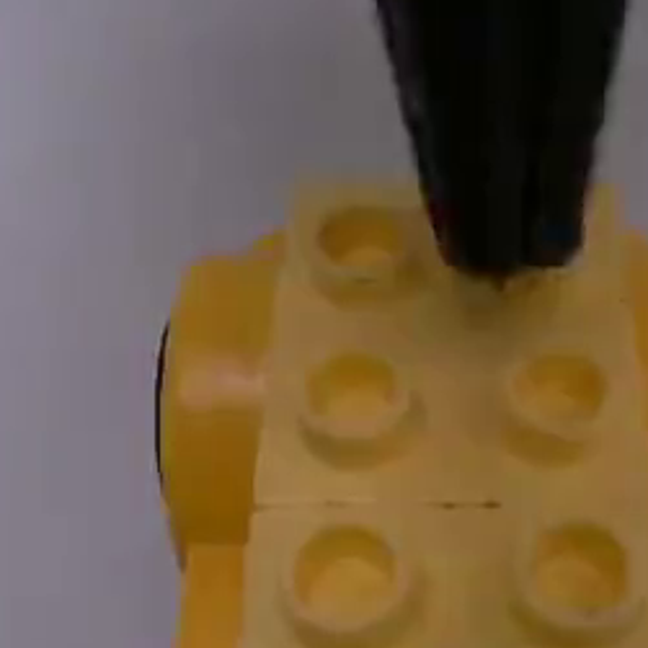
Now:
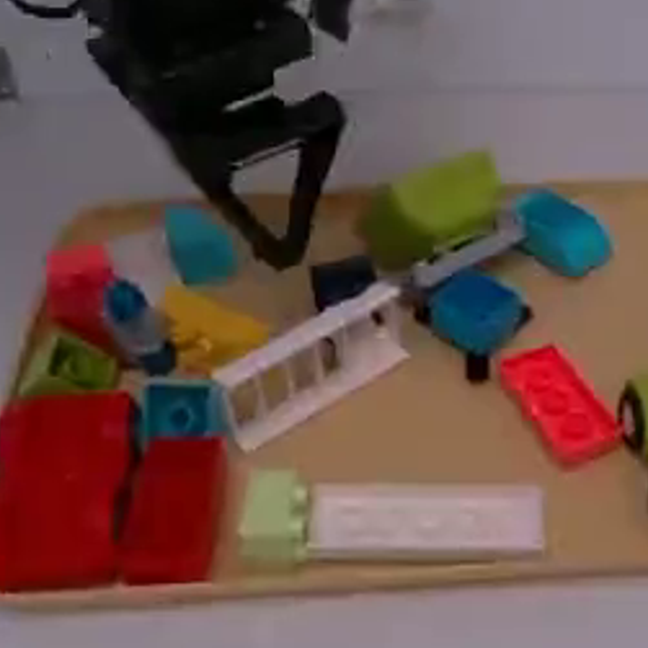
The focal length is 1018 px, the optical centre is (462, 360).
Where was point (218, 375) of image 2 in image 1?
out of view
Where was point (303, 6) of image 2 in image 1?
out of view
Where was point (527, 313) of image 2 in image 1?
out of view
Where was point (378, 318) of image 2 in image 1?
out of view
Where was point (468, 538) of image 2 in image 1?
out of view
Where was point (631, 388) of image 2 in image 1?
out of view
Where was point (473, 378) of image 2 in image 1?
out of view
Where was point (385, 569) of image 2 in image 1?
out of view
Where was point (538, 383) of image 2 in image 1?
out of view
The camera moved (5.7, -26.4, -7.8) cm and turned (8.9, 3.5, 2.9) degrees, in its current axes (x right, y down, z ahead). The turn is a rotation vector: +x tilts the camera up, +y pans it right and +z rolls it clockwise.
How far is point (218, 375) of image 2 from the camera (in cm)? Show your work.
Same point in image 1: out of view, so can't triangulate
Estimated depth ≈ 43.8 cm
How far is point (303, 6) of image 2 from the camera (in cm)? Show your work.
Same point in image 1: out of view, so can't triangulate
Estimated depth ≈ 42.1 cm
